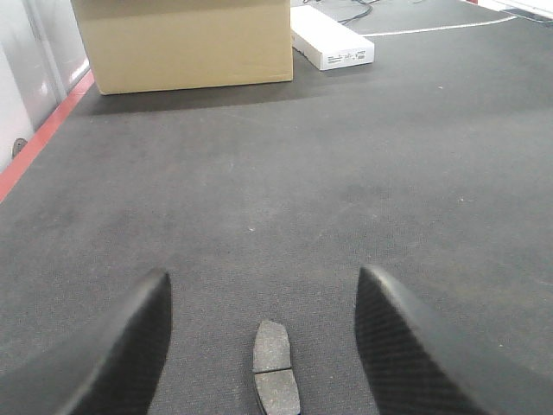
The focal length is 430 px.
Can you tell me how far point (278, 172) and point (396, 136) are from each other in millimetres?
220

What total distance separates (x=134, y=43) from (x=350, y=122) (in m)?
0.500

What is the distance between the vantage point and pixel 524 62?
3.200 ft

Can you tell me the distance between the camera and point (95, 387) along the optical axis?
6.7cm

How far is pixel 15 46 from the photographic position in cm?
86.4

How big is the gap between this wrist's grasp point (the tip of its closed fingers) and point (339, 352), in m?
0.289

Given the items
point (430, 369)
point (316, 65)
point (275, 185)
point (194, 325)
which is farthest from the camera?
point (316, 65)

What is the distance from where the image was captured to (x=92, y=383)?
67mm

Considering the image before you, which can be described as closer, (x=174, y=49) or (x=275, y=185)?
(x=275, y=185)

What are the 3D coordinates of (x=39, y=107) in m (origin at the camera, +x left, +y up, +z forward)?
(0.491, 0.174, 0.936)

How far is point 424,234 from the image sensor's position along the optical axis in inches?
19.74

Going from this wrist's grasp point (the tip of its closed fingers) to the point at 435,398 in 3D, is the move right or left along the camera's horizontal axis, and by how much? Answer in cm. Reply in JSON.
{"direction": "right", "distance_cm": 2.9}

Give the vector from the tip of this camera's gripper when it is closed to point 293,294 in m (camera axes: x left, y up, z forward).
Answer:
(-0.028, -0.079, 0.318)

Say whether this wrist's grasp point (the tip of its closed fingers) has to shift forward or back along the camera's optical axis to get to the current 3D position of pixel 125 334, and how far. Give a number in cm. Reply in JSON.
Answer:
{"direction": "back", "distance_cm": 3.7}

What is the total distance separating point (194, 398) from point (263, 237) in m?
0.208

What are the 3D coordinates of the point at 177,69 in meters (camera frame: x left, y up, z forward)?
(0.198, 0.265, 0.964)

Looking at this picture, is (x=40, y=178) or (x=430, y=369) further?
(x=40, y=178)

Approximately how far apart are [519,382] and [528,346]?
0.369m

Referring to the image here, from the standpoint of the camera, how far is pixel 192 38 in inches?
36.51

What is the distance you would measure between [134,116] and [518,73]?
81.5 centimetres

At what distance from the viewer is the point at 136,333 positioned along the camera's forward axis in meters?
0.088

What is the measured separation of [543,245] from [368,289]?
457 mm

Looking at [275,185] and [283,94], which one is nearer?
[275,185]

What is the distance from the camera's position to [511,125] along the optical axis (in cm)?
72.1

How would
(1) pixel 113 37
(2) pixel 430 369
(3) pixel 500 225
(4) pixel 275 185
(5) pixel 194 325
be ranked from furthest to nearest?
(1) pixel 113 37 → (4) pixel 275 185 → (3) pixel 500 225 → (5) pixel 194 325 → (2) pixel 430 369

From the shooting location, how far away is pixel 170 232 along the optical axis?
1.778 ft

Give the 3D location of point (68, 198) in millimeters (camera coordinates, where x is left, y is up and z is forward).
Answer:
(287, -16, 628)
